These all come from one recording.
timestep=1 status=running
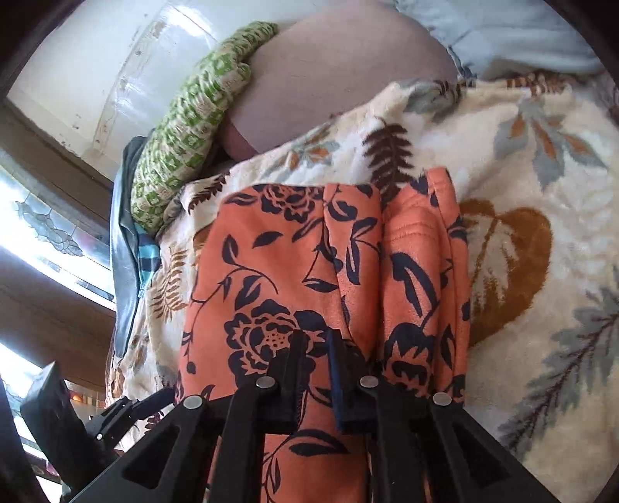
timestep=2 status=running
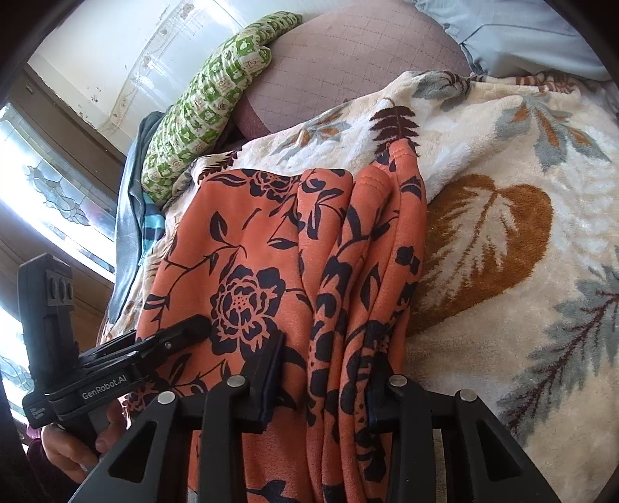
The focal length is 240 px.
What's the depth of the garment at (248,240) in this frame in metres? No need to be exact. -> around 0.17 metres
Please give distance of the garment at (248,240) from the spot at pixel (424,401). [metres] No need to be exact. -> around 0.15 metres
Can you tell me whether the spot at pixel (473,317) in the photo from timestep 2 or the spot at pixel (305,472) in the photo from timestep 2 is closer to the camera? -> the spot at pixel (305,472) in the photo from timestep 2
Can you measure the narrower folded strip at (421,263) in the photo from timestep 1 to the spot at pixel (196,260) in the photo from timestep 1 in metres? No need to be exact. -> around 0.35 metres
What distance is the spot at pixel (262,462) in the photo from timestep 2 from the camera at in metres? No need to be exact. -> around 0.08 metres
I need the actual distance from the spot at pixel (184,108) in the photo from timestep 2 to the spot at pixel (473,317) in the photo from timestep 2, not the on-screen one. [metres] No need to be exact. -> around 0.60 metres
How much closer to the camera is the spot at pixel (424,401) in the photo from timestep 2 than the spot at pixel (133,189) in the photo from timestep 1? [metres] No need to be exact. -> 0.42 metres
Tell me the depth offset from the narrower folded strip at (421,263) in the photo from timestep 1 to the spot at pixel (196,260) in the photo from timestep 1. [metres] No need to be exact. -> around 0.25 metres
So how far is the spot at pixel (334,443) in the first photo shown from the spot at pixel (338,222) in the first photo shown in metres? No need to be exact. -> around 0.13 metres
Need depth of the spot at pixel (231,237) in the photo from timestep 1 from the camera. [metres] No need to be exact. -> around 0.19 metres
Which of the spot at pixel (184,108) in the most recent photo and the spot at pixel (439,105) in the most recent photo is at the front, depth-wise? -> the spot at pixel (439,105) in the most recent photo
